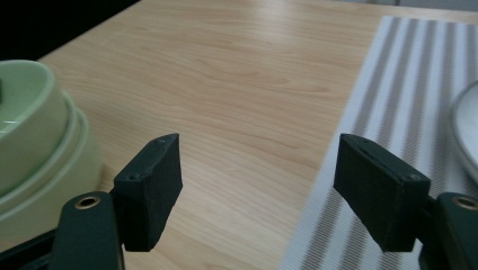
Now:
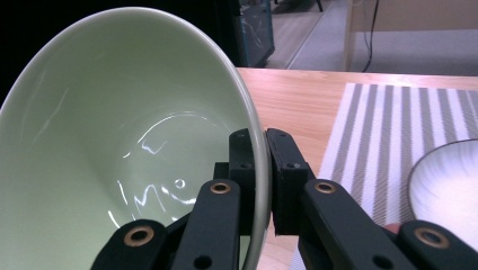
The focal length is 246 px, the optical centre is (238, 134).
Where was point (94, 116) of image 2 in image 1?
out of view
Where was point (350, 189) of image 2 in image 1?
[380, 118]
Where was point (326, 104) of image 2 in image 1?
[357, 35]
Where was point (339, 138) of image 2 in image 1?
[371, 70]
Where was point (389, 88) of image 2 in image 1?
[432, 23]
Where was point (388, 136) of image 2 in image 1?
[426, 70]
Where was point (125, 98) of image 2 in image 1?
out of view
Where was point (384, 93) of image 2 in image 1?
[426, 28]
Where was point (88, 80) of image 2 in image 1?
out of view
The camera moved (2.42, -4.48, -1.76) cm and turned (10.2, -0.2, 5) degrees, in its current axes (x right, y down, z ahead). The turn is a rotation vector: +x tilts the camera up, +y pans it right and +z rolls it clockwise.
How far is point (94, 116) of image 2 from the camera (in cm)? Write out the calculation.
In image 1: out of view, so can't triangulate
Depth: about 16.2 cm
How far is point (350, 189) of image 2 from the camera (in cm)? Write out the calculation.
In image 1: (380, 118)
Lens distortion: small
With the camera's turn undone = (380, 118) rotated by (-10.2, 0.2, -5) degrees = (381, 149)
Parallax in y = 149 - 189 = -40 px
Pixels from centre = 149 - 134 = 15 px
Depth = (focal length * move down - pixels from centre * move ahead) / parallax = (246 * (-4.48) - 15 * (-1.76)) / (-40) = (-1102.08 - (-26.4)) / (-40) = -1075.68 / (-40) = 26.9 cm
